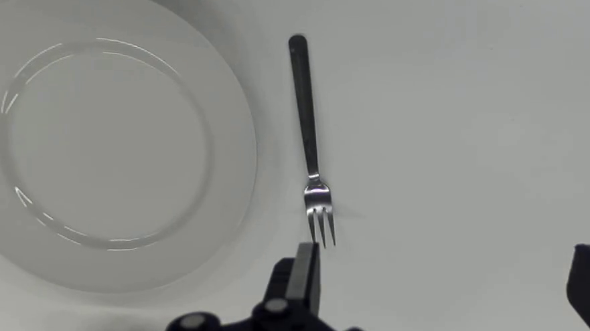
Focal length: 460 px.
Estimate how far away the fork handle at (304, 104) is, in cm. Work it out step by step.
Real size ≈ 12.3 cm
Opposite edges: (296, 35), (314, 176)
Size in pixels = √((314 − 296)² + (176 − 35)²) = 142 px
Distance = focal length × real size ÷ size in pixels = 460 × 12.3 ÷ 142 = 39.8 cm
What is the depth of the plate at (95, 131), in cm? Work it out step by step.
Real size ≈ 25.6 cm
Opposite edges: (30, 271), (162, 7)
Size in pixels = √((162 − 30)² + (271 − 7)²) = 295 px
Distance = focal length × real size ÷ size in pixels = 460 × 25.6 ÷ 295 = 39.9 cm
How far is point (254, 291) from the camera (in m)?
0.44
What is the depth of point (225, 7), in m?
0.39
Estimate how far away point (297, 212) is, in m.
0.43
